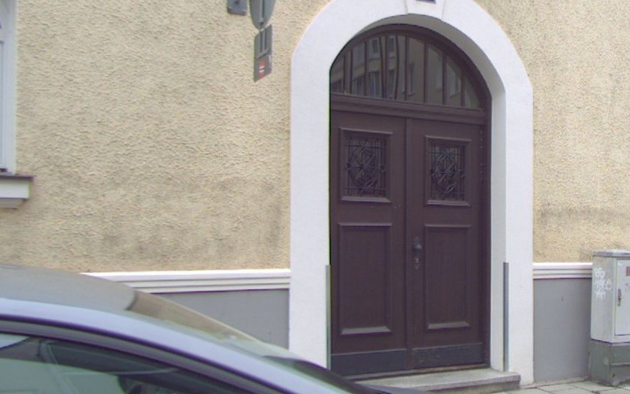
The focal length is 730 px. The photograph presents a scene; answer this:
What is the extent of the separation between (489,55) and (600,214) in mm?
1915

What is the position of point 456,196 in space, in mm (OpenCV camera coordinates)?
(1279, -3, 6526)

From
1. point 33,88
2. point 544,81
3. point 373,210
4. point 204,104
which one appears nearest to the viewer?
point 33,88

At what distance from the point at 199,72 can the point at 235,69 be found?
0.89 ft

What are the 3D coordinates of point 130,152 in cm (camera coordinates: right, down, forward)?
(-125, -29, 529)

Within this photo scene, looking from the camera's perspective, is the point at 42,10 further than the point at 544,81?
No

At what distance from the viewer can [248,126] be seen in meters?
5.61

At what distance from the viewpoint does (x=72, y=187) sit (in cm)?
513

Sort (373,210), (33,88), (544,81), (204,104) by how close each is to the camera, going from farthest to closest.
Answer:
(544,81)
(373,210)
(204,104)
(33,88)

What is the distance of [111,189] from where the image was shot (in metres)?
5.23

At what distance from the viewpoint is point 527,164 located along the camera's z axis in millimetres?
6535

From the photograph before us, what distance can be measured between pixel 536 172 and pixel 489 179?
46 cm

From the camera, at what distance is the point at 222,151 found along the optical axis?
5533 millimetres

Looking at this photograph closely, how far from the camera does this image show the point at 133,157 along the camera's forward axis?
209 inches

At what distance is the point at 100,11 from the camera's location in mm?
5233

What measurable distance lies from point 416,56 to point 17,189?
4823 mm

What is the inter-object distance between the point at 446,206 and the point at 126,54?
9.55 ft

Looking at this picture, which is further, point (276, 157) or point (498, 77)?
point (498, 77)

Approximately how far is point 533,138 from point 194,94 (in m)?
3.09

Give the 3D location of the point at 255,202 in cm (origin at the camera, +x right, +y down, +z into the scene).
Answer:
(-43, 4, 562)

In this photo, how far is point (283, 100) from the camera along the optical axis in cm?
572

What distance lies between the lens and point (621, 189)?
7.03 metres

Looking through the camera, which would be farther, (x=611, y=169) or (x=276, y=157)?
(x=611, y=169)
